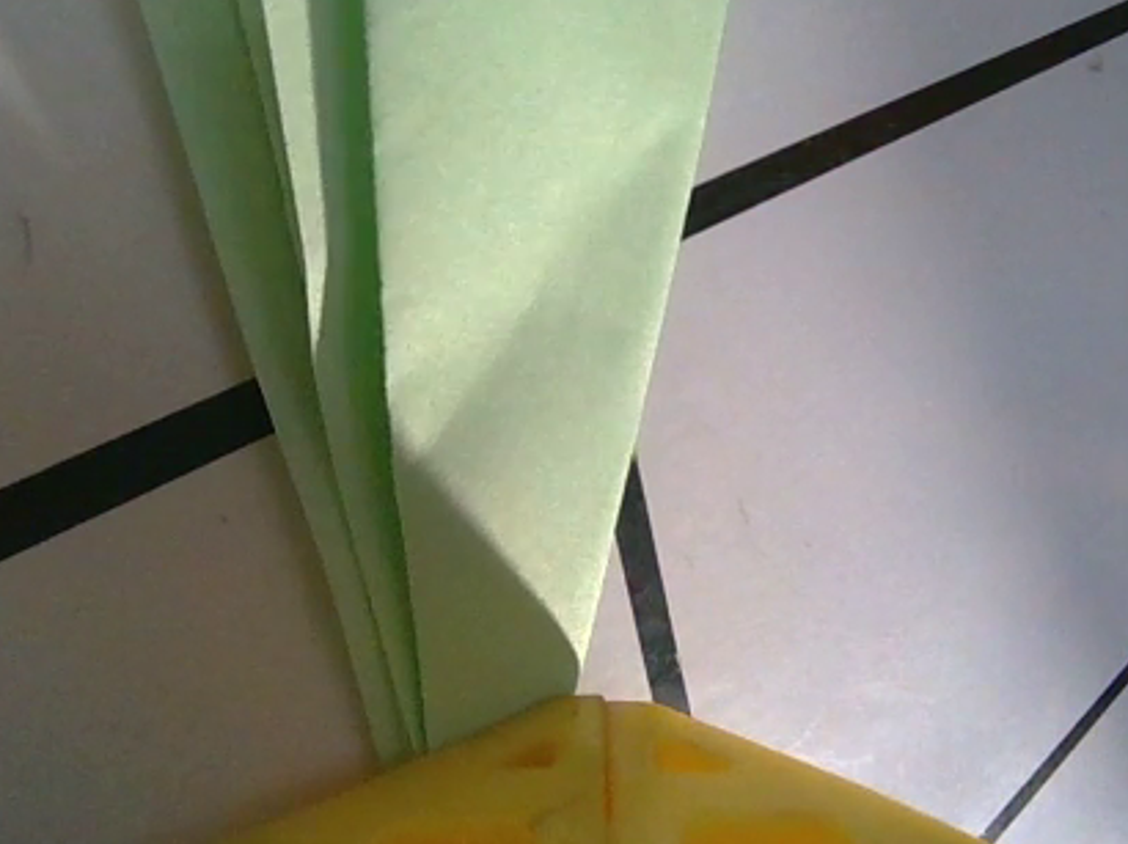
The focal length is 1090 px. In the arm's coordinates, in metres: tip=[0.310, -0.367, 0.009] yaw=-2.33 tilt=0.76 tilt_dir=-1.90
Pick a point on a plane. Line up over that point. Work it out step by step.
Plane: at (529, 108)
Where the gripper would land: (576, 747)
Offset right in the picture ≈ -0.009 m
Offset up in the picture ≈ 0.055 m
Picture right, in the arm's axes = (cos(yaw), sin(yaw)) = (cos(-2.33), sin(-2.33)) = (-0.688, -0.725)
Picture up, in the arm's axes = (-sin(yaw), cos(yaw)) = (0.725, -0.688)
Move = offset right * picture right + offset up * picture up = -0.009 * (-0.688, -0.725) + 0.055 * (0.725, -0.688) = (0.046, -0.031) m
New position = tip + move = (0.310, -0.367) + (0.046, -0.031) = (0.356, -0.398) m
Distance to move = sqrt(0.046^2 + (-0.031)^2) = 0.055 m
Already lined up (within 0.02 m)? 0.055 >= 0.02, so no
